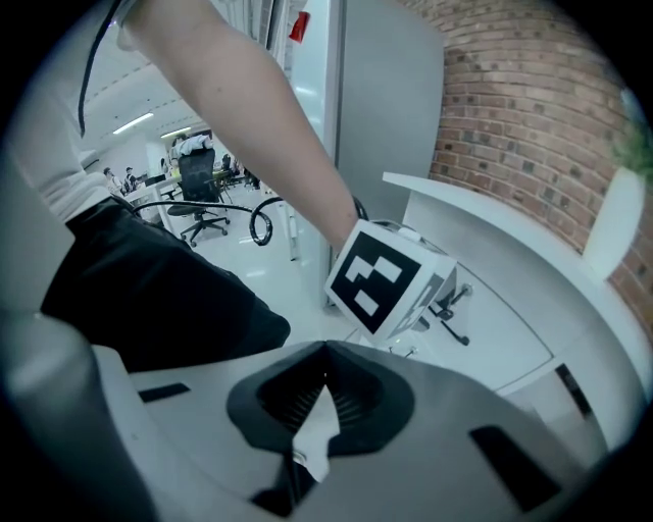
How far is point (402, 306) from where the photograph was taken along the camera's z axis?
7.7 centimetres

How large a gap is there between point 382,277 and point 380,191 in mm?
589

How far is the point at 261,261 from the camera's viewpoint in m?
1.31

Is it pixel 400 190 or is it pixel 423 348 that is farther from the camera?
pixel 400 190

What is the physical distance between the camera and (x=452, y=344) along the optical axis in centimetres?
20.3

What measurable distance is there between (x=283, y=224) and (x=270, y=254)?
1.925 feet

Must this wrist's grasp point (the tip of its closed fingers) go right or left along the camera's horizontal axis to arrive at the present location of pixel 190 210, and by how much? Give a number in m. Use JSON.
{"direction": "left", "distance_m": 1.467}

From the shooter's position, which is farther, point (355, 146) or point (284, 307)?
point (284, 307)

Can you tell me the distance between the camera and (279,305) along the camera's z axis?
95.5 centimetres

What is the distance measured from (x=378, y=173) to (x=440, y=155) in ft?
1.35

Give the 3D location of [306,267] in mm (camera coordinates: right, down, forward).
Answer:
(-128, 29, 961)

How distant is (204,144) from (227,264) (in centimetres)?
152.6

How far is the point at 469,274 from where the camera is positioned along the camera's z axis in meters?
0.17

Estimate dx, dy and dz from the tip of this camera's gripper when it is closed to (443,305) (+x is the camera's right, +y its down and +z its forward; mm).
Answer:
(176, 9, 83)

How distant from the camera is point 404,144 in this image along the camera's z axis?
1.565 feet

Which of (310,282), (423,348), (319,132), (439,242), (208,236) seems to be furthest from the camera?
(208,236)

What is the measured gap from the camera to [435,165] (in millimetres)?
608

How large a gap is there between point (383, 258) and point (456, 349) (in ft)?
0.85

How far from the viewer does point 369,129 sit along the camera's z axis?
0.41 m

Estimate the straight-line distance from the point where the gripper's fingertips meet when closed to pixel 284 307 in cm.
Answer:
90.5

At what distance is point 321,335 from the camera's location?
2.570 ft

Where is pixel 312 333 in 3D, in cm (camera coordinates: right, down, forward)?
(-7.7, 38.6, 79.6)

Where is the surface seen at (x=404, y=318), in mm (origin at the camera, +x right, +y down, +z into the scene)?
(46, 33, 83)

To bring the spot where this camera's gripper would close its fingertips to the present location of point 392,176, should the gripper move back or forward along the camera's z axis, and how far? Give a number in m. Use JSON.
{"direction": "forward", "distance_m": 0.106}

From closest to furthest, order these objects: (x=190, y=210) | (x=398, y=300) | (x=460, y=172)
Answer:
1. (x=398, y=300)
2. (x=460, y=172)
3. (x=190, y=210)

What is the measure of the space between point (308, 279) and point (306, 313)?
21.1cm

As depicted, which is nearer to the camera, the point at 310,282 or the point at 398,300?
the point at 398,300
